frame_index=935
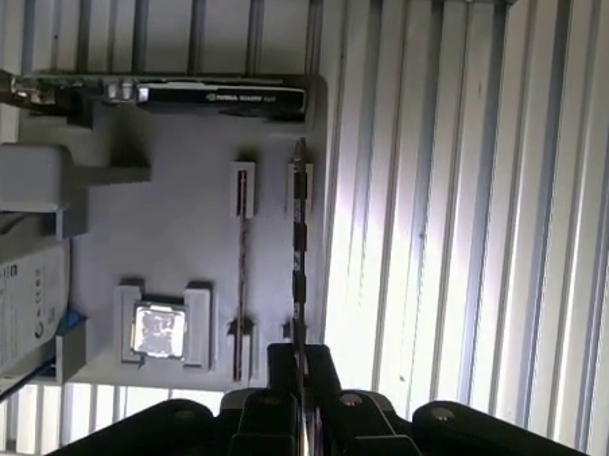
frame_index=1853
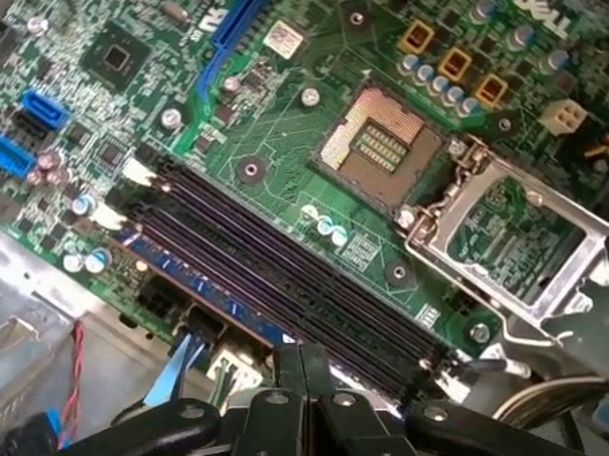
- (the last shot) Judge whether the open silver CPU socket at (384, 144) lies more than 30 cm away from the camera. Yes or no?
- no
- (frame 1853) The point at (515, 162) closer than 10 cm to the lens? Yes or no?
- no
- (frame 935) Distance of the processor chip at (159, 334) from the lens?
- roughly 34.9 cm
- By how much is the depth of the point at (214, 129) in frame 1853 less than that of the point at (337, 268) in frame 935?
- 14.6 cm
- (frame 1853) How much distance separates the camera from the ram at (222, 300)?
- roughly 19.6 cm
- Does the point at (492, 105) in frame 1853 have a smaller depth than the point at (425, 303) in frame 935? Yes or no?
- yes
